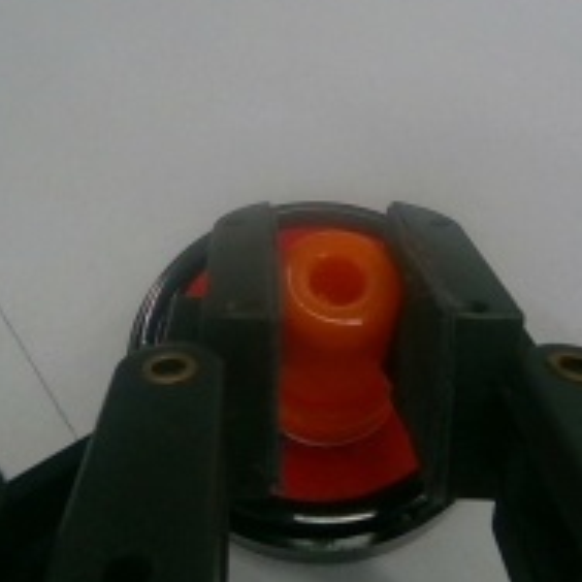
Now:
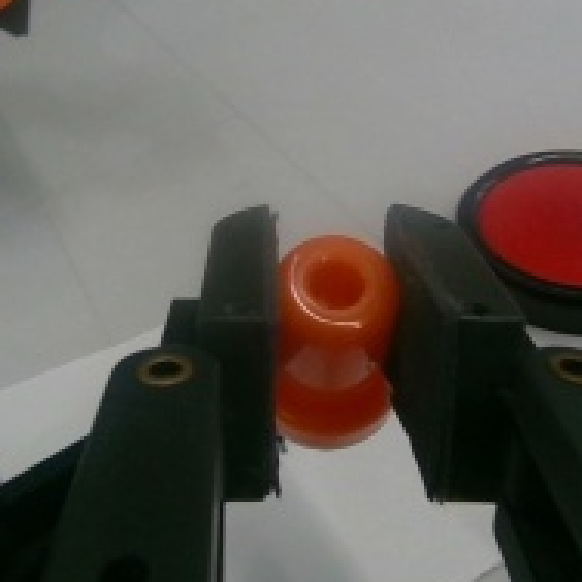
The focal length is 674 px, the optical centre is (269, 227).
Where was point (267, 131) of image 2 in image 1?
out of view
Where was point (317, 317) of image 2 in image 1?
moved
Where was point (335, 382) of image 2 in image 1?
moved
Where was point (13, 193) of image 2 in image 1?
out of view
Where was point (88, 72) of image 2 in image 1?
out of view
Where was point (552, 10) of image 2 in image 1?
out of view
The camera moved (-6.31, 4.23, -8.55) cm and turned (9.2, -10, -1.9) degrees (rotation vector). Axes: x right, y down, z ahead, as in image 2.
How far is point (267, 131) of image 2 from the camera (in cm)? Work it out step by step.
Match in image 1: out of view, so can't triangulate
Estimated depth ≈ 28.3 cm
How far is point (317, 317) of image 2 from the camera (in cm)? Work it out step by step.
Match in image 1: it moved, so can't triangulate
Estimated depth ≈ 9.1 cm
